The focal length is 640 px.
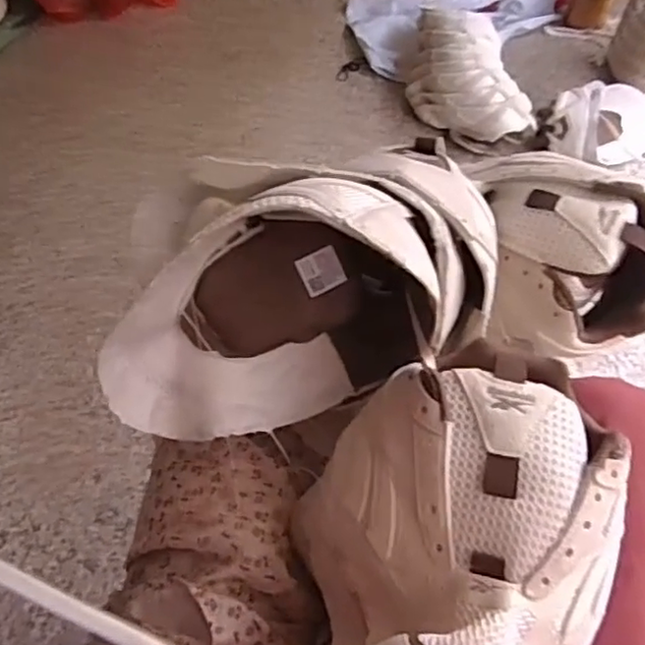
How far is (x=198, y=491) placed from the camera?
422mm

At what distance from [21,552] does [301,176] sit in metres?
0.69

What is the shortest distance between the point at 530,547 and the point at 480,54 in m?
1.11

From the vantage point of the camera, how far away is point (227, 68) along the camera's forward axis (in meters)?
1.45

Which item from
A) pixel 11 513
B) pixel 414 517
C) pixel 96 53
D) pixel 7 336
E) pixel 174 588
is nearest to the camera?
pixel 414 517

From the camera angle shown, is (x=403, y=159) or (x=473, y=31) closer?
(x=403, y=159)

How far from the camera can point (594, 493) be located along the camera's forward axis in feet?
1.05

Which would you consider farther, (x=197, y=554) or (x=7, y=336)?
(x=7, y=336)

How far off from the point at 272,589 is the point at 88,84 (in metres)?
1.26

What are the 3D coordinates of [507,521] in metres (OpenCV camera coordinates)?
(0.085, 0.092, 0.312)

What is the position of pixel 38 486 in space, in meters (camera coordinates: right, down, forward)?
(-0.386, 0.222, 0.859)

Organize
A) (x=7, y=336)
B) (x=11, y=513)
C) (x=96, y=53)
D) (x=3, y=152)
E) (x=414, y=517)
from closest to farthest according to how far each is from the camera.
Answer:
(x=414, y=517) < (x=11, y=513) < (x=7, y=336) < (x=3, y=152) < (x=96, y=53)

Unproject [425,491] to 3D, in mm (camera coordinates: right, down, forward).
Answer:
(49, 82, 324)

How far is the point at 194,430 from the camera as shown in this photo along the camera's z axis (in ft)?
1.30

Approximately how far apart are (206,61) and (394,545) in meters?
1.37

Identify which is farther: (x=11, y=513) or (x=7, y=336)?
(x=7, y=336)

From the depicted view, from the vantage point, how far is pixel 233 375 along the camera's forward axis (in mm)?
400

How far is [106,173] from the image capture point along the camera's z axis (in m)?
1.16

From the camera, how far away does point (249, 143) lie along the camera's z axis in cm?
124.8

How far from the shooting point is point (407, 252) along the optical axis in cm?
34.7

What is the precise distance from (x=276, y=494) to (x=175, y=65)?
50.27 inches

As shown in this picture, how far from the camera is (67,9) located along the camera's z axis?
147.4cm

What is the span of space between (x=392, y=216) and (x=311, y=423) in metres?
0.17
